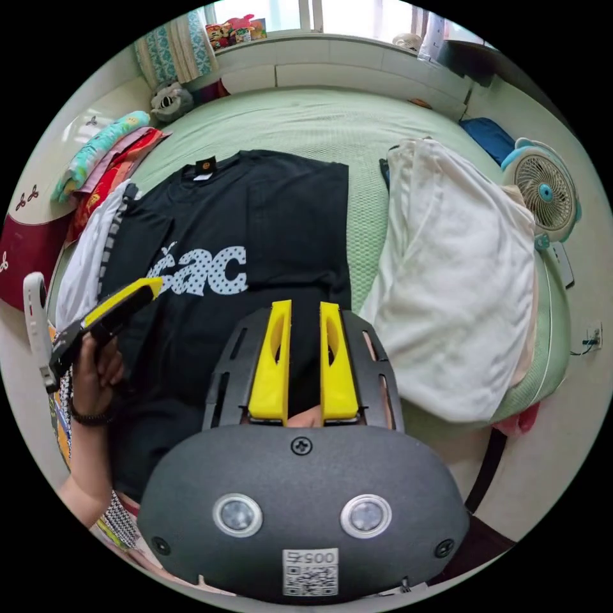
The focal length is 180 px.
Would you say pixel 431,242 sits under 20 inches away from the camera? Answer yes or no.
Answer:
Yes
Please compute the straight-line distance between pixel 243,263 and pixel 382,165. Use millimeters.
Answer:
approx 378 millimeters
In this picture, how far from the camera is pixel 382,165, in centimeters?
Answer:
31.2 centimeters or so.
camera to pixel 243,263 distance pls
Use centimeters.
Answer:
The camera is 28.3 centimeters from pixel 243,263.
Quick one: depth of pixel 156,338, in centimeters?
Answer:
Approximately 25.6 centimeters.
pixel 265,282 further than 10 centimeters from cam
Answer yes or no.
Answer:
Yes
